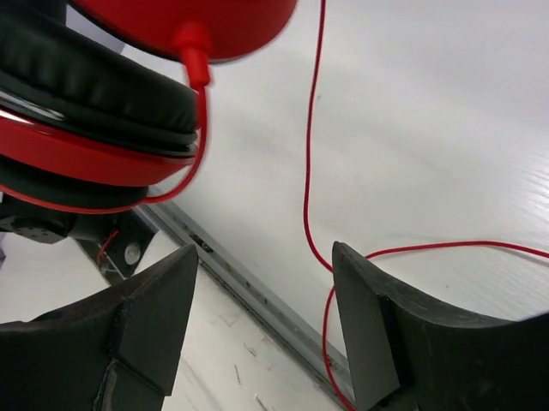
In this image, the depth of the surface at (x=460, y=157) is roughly 0.262 meters.
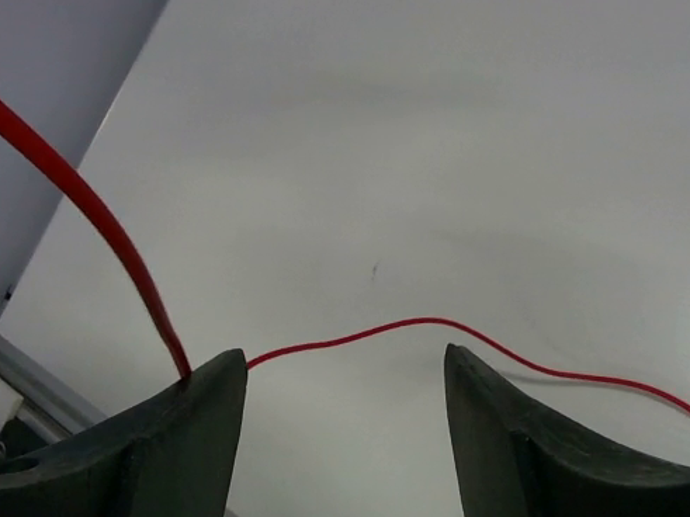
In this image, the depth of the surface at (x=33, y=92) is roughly 0.654 meters.
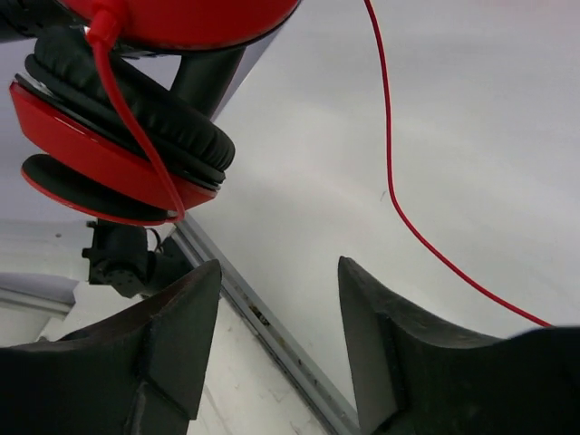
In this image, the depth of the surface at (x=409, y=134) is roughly 0.412 meters.
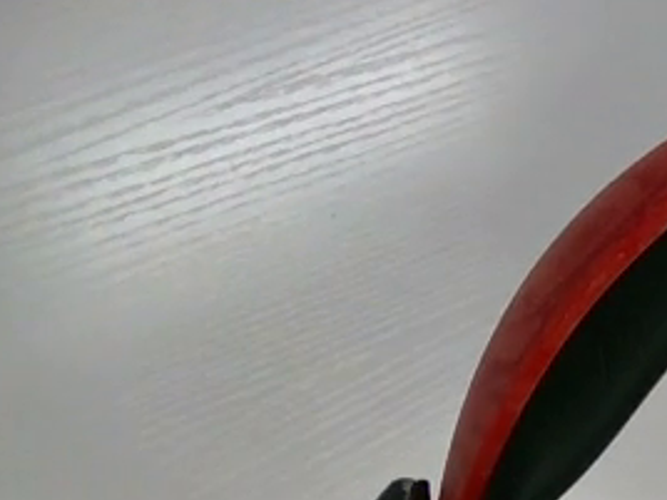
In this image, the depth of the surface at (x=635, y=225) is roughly 0.107 meters.
